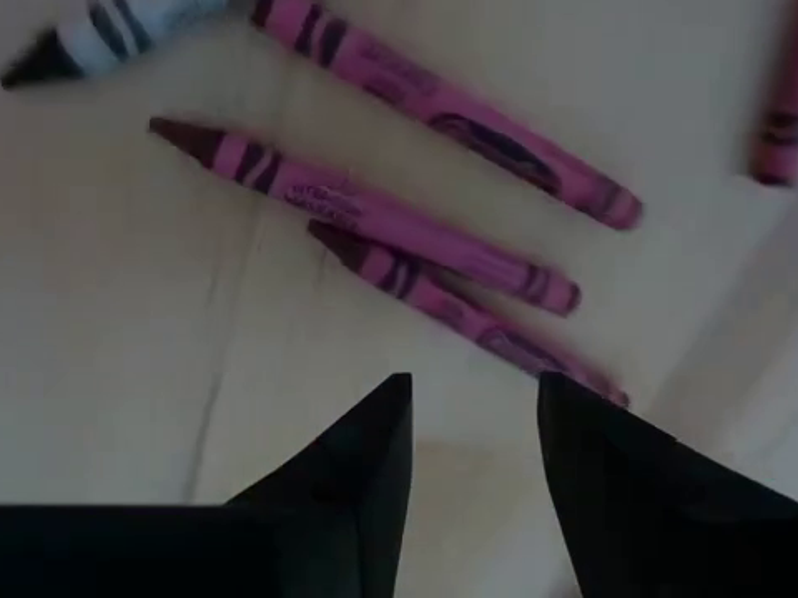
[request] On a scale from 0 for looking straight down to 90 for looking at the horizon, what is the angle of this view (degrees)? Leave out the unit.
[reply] 29
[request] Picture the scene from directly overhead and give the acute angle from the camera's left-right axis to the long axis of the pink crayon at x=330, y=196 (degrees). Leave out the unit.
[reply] 26
